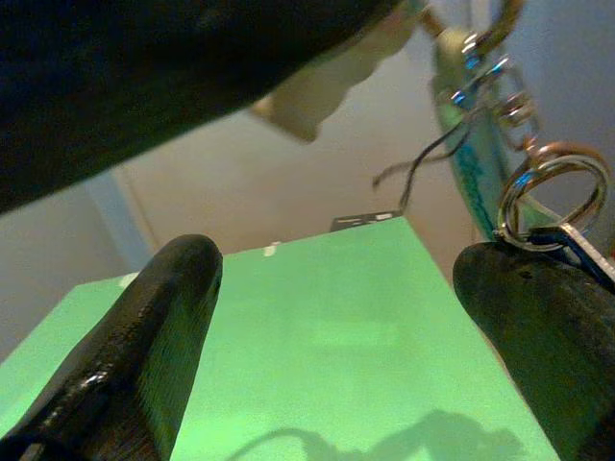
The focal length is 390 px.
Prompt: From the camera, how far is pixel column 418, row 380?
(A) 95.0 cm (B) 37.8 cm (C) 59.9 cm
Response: (B) 37.8 cm

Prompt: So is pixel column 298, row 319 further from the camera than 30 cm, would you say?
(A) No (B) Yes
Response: (B) Yes

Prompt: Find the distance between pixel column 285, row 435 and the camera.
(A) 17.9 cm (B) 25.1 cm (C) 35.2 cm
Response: (C) 35.2 cm

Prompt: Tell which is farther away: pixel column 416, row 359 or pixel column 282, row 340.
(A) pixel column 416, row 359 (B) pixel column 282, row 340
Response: (B) pixel column 282, row 340

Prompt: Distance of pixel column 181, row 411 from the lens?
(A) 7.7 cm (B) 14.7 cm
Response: (A) 7.7 cm

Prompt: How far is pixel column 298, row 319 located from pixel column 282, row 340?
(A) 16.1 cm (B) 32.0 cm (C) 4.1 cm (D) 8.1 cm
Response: (C) 4.1 cm

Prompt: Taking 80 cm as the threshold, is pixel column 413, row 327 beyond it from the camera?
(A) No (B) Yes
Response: (A) No

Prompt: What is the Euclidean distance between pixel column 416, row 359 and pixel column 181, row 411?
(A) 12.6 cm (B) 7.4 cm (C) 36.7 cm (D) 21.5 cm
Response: (C) 36.7 cm

